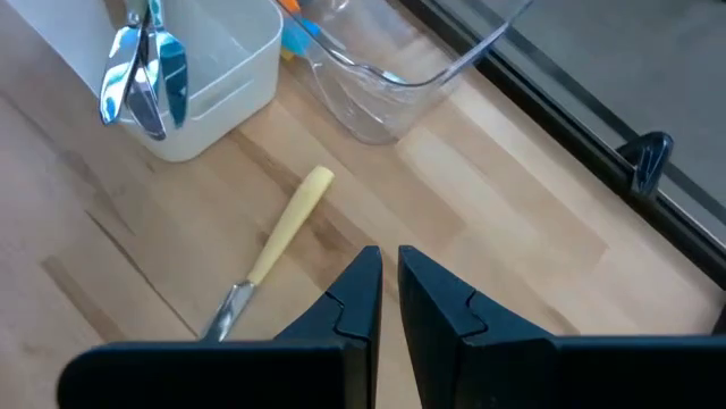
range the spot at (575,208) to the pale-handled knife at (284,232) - 27.3 cm
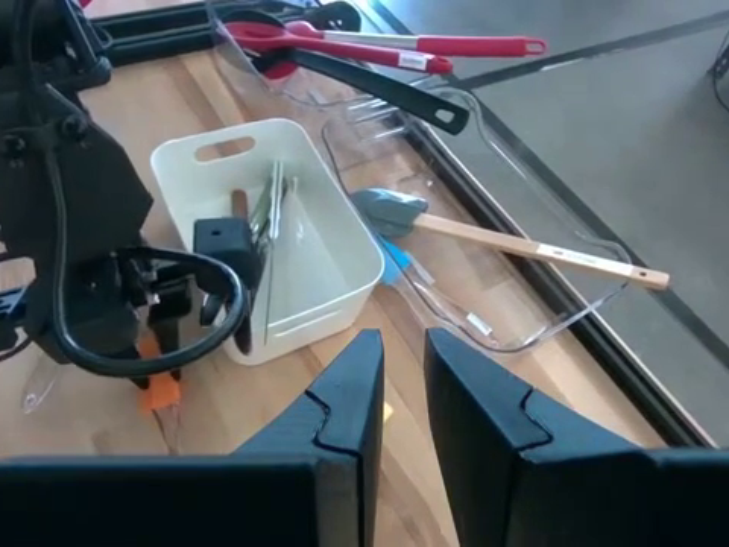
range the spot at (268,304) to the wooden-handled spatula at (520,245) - 22.3 cm
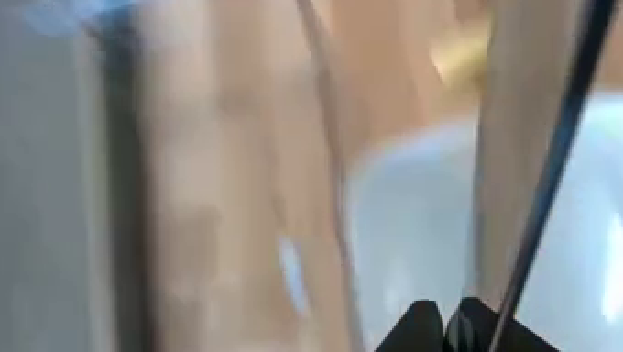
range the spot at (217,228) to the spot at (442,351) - 30.4 cm
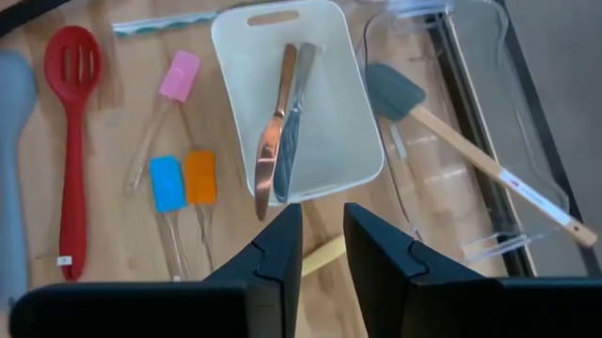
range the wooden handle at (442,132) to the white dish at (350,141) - 10.5 cm
